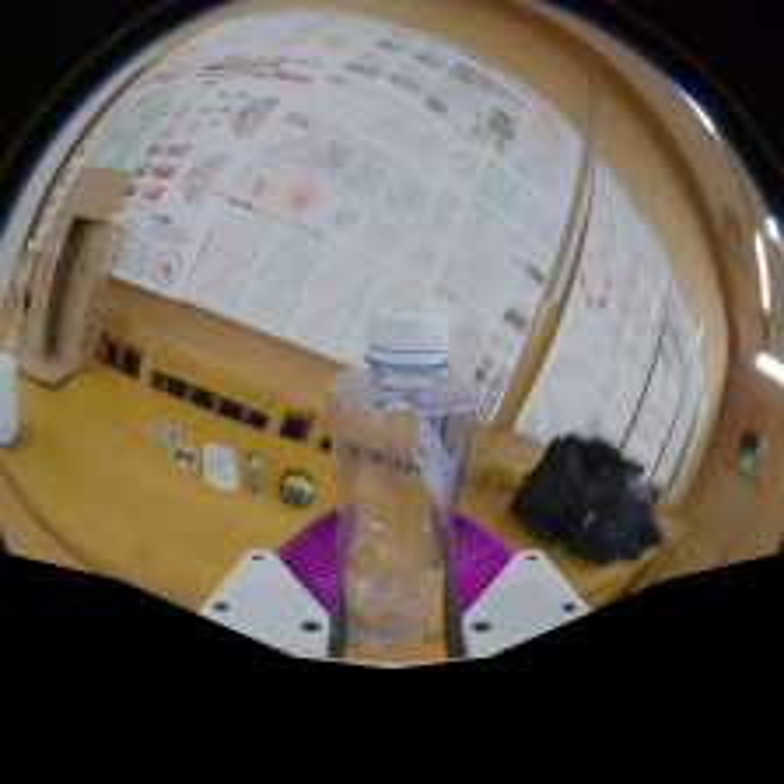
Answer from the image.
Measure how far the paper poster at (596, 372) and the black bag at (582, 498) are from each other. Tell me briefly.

Looks like 604 mm.

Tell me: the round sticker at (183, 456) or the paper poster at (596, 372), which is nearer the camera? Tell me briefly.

The round sticker is in front.

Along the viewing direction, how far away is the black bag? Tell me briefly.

About 552 mm from the camera.

